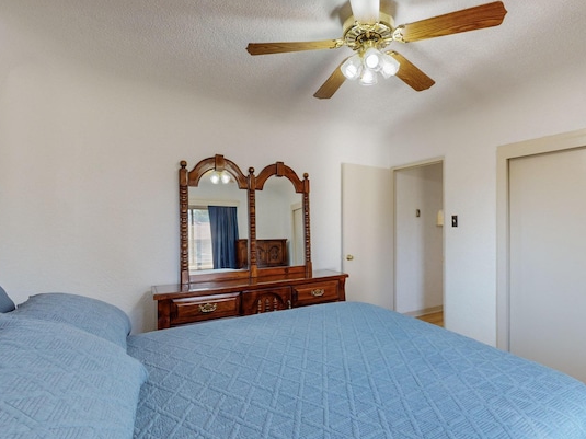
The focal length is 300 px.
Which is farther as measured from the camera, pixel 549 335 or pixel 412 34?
pixel 549 335

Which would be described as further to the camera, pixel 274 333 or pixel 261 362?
pixel 274 333

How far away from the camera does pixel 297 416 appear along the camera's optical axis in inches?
31.1

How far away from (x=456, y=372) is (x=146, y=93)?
275cm

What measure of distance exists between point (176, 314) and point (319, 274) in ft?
4.60

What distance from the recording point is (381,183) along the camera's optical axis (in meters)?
3.68

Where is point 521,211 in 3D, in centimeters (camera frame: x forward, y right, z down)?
(261, 200, -6)

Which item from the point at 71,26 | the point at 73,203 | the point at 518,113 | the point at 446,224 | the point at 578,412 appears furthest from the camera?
the point at 446,224

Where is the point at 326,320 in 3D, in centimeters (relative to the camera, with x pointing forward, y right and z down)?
(159, 18, 55)

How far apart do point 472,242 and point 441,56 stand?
1.73 metres

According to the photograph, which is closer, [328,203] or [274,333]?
[274,333]

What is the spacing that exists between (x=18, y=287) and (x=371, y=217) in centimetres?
327

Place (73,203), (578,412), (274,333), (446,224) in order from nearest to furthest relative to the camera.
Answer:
(578,412)
(274,333)
(73,203)
(446,224)

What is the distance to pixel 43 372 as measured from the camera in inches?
24.6

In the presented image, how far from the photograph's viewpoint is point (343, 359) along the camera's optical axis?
3.66 ft

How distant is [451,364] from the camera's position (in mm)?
1071

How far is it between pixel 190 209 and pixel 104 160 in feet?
2.41

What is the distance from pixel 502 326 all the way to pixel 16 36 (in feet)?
13.8

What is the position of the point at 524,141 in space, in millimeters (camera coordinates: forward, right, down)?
(2538, 1960, -658)

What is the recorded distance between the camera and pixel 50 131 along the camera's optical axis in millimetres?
2097

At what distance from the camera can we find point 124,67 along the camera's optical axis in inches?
83.9

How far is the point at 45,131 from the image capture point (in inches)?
81.8

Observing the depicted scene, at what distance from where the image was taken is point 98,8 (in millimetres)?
1587
